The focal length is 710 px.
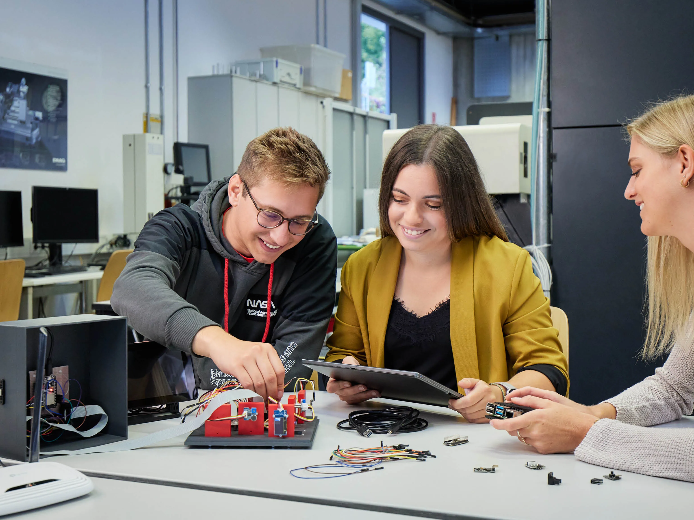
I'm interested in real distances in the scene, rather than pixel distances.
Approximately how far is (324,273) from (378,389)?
1.42 ft

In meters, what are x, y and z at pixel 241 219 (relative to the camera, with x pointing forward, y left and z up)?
(1.78, 0.26, 0.10)

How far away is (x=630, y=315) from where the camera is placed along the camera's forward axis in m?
2.64

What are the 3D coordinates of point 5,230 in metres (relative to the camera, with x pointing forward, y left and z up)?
(4.89, 2.30, 0.20)

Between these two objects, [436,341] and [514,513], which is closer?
[514,513]

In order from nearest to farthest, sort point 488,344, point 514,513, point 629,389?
1. point 514,513
2. point 629,389
3. point 488,344

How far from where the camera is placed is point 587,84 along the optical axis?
2635 mm

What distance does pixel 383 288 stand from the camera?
72.0 inches

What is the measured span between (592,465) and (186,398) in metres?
0.85

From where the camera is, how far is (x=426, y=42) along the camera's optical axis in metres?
11.0

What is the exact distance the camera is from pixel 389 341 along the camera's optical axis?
183cm

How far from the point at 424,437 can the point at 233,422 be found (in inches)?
14.1

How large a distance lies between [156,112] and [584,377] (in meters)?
4.63

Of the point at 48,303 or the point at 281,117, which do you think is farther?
the point at 281,117

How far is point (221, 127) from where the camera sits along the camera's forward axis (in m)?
6.37

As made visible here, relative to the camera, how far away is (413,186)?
1.74 m

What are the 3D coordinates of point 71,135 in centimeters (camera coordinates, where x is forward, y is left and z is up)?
(551, 210, 95)

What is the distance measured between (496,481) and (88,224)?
485 centimetres

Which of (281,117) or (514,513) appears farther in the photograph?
(281,117)

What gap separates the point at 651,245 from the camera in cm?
153

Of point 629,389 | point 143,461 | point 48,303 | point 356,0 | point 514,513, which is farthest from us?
point 356,0

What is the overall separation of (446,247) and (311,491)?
0.90 metres

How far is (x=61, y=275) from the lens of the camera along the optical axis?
496cm
